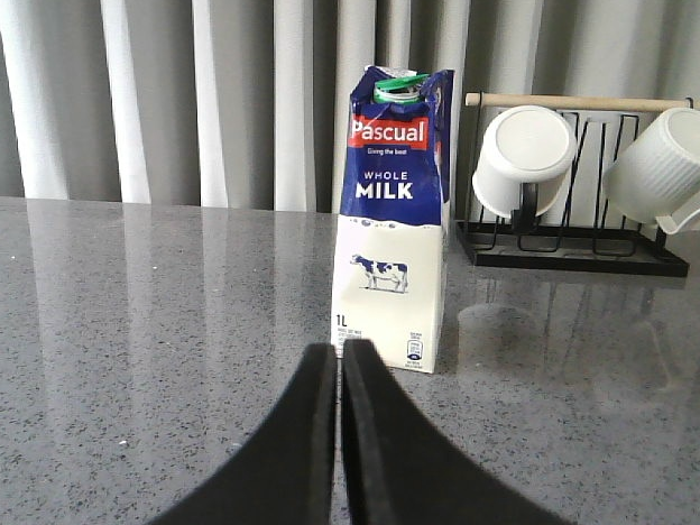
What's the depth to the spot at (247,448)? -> 0.076 m
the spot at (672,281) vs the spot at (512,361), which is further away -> the spot at (672,281)
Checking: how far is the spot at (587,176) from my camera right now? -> 0.696 m
